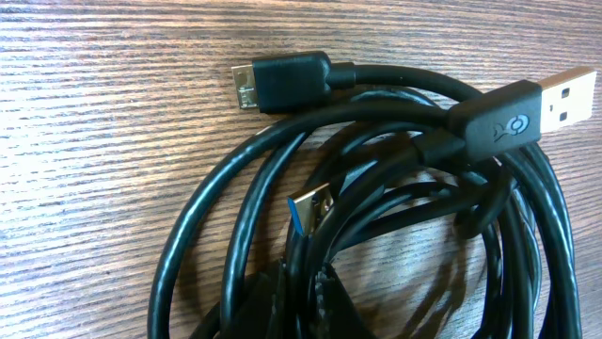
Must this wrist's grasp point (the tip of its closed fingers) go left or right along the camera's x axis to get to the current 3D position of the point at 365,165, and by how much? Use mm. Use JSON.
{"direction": "right", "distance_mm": 19}

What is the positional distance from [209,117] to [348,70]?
0.139 feet

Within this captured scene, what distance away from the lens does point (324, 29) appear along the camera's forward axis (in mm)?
98

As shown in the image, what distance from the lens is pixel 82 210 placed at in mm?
81

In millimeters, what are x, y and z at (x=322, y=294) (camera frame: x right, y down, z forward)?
(5, 29, 72)

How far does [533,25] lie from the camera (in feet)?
0.435

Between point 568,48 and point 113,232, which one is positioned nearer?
point 113,232

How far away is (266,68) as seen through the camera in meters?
0.079

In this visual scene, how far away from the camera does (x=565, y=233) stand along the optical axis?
0.333 ft

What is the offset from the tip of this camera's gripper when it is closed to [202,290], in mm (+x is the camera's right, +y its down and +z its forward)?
(-30, 4, 0)

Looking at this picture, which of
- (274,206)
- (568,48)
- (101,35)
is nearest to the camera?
(101,35)

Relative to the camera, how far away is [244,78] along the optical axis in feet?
0.282

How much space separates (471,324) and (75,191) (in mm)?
170

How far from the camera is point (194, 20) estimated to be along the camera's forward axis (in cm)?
8.4

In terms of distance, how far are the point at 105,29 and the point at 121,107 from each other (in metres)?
0.020

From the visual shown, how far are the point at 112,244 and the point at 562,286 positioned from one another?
0.146 meters

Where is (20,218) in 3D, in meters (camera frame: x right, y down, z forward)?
(-0.071, 0.012, 0.076)

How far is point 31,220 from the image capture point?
3.04 inches

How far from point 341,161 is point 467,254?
86mm

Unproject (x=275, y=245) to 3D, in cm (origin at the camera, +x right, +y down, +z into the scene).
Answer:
(-0.9, 2.5, 10.2)

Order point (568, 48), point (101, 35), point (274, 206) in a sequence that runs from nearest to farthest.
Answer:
point (101, 35) → point (274, 206) → point (568, 48)

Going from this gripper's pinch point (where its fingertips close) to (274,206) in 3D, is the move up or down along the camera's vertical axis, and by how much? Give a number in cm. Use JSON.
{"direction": "up", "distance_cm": 2.2}

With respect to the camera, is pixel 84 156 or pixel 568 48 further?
pixel 568 48

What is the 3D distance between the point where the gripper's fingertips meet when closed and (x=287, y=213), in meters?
0.021

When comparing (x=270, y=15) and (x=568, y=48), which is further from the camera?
(x=568, y=48)

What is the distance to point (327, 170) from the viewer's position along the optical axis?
0.093m

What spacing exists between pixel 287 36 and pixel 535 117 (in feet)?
0.232
